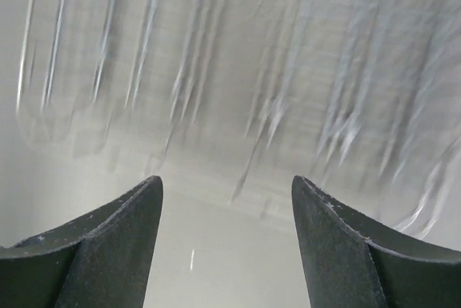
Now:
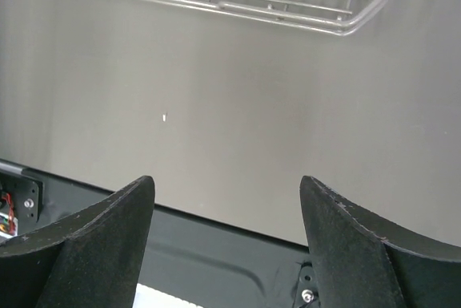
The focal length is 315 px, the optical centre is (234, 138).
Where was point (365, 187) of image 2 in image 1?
out of view
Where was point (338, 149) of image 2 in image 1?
hidden
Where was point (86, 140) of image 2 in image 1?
hidden
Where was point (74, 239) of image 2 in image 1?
on the gripper
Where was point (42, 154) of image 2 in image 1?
hidden
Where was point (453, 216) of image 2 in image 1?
out of view
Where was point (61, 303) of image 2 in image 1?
on the gripper
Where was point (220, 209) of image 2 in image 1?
out of view
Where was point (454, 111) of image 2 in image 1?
out of view
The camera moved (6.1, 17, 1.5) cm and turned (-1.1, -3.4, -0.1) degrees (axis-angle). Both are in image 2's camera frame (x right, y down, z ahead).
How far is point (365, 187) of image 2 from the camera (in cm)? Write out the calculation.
In image 1: out of view, so can't triangulate
Estimated depth: about 34.2 cm
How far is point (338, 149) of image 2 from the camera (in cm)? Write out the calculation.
In image 1: hidden, so can't triangulate
Estimated depth: about 34.6 cm
